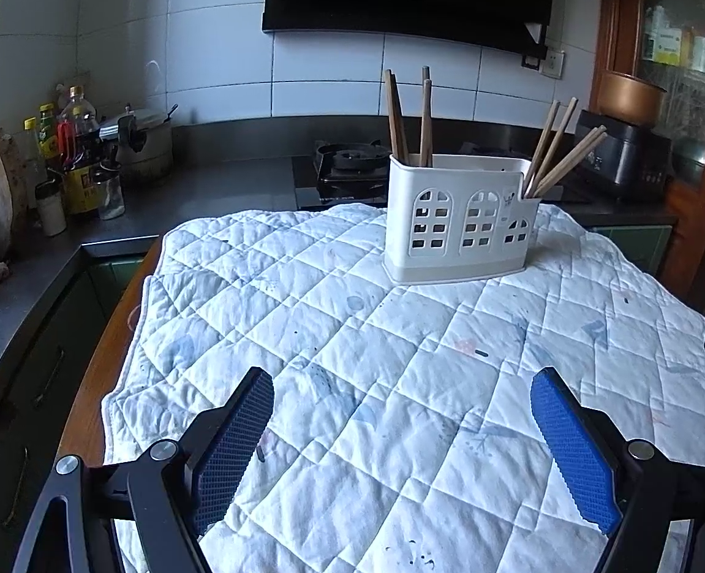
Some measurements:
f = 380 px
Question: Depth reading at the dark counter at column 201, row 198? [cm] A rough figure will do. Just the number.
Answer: 77

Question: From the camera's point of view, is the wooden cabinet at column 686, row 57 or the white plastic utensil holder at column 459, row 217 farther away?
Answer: wooden cabinet

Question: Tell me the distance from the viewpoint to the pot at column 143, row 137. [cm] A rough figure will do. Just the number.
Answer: 77

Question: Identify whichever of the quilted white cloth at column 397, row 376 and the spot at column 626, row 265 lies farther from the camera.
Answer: spot at column 626, row 265

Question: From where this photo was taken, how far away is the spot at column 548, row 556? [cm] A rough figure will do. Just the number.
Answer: 17

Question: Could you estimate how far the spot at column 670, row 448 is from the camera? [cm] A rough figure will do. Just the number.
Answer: 22

